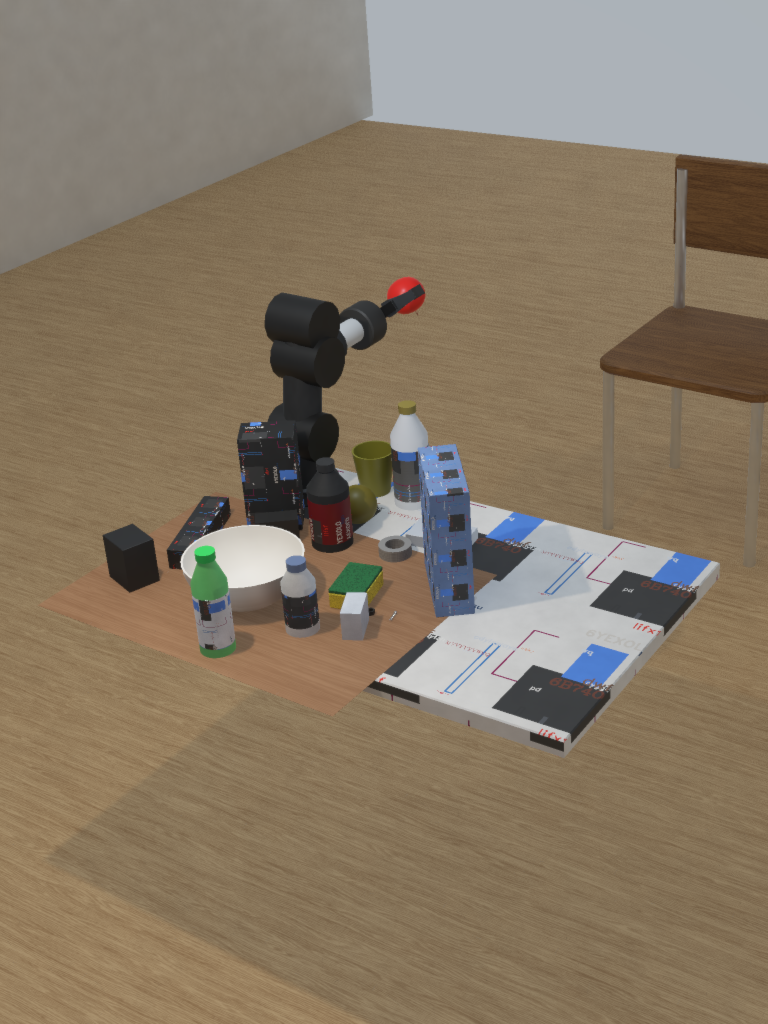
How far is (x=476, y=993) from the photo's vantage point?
2.61m

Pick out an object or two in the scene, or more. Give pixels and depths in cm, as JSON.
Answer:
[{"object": "sponge", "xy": [356, 583], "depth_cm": 241.0}]

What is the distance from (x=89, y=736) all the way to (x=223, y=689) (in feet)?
1.02

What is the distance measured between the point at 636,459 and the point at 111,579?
2088mm

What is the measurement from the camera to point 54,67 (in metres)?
5.95

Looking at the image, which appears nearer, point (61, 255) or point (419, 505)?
point (419, 505)

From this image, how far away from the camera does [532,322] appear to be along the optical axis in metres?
5.19

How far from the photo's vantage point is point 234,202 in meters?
6.57

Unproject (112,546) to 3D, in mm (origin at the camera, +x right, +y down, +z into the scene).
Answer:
(-432, 55, 2486)

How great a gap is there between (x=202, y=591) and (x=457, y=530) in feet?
1.26

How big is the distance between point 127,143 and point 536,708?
4727 mm

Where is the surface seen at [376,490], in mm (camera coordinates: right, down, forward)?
(-13, -37, 2715)

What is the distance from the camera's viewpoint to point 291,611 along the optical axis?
232.8 centimetres

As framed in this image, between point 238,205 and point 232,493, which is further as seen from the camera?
point 238,205

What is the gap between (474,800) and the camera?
3.05 meters

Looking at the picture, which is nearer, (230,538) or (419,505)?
(230,538)

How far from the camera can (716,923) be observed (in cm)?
271.7

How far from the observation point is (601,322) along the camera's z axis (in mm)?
5148
